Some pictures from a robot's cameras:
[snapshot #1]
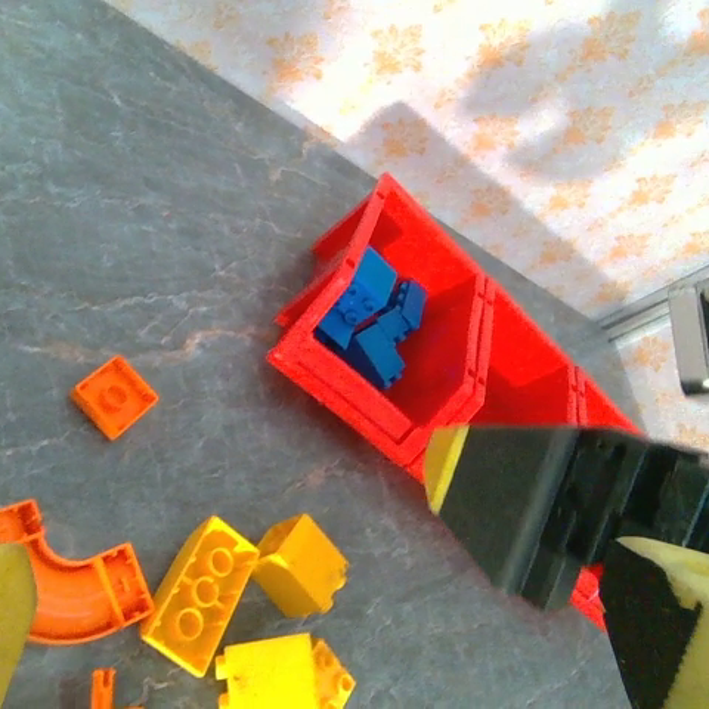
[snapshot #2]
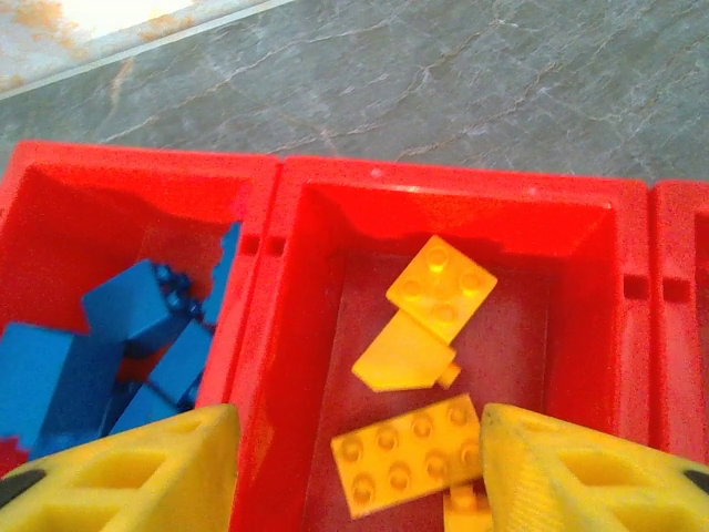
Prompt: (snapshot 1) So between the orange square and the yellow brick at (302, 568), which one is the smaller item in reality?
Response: orange square

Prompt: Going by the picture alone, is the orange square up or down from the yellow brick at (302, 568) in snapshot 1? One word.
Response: up

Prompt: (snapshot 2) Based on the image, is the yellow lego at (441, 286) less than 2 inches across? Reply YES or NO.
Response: YES.

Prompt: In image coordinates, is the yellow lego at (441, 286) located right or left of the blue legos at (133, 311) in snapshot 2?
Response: right

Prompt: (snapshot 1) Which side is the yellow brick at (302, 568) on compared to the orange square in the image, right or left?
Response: right

